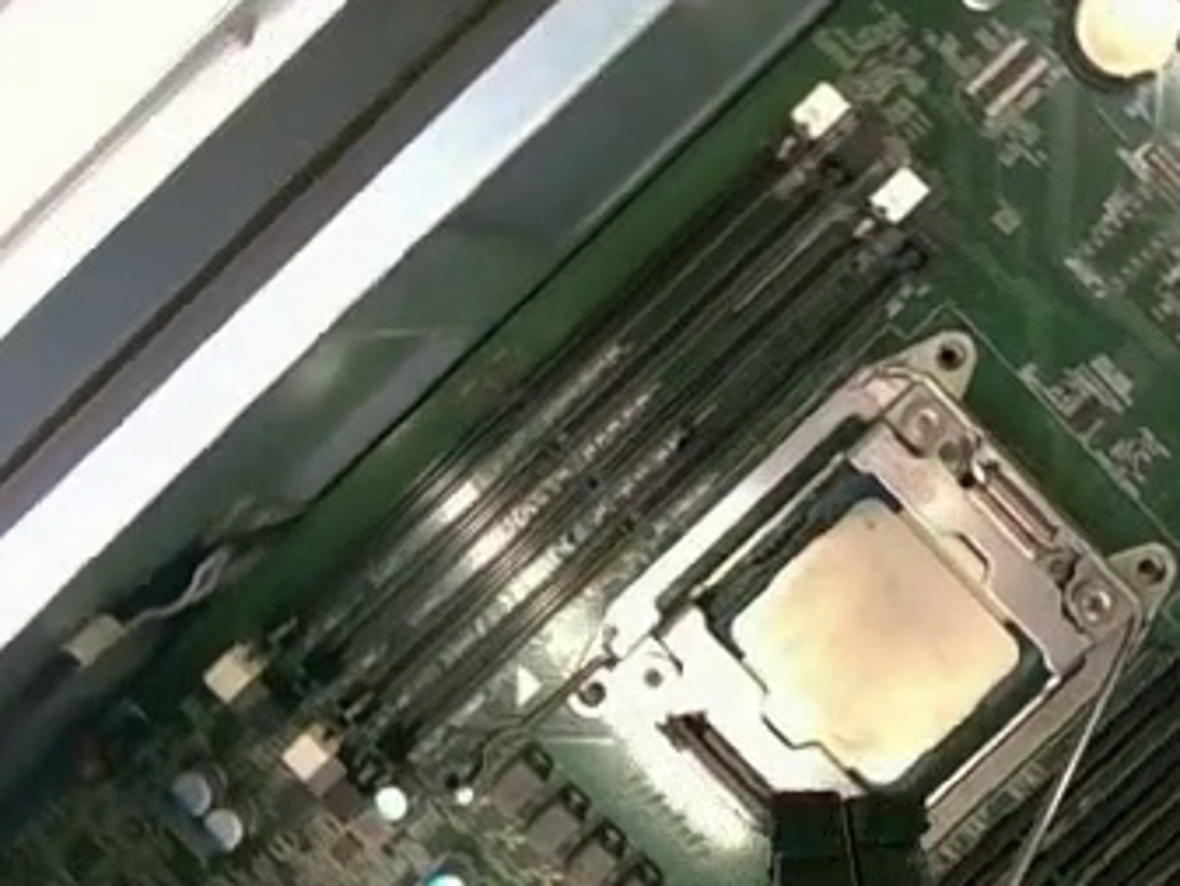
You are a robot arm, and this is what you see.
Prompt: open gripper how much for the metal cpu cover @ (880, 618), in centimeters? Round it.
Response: 8 cm

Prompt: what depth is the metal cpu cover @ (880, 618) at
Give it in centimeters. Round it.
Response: 26 cm

